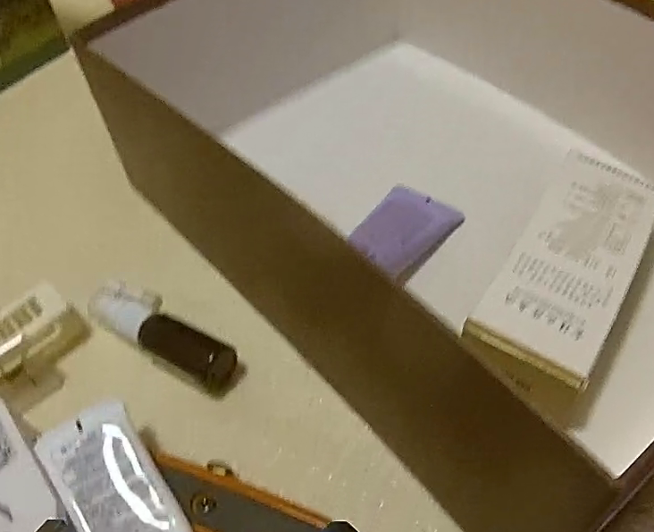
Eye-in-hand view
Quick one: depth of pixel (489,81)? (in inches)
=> About 18.0 in from the camera.
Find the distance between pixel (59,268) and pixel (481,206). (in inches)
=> 10.0 in
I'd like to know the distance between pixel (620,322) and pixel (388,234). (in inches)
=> They're about 5.2 in apart.
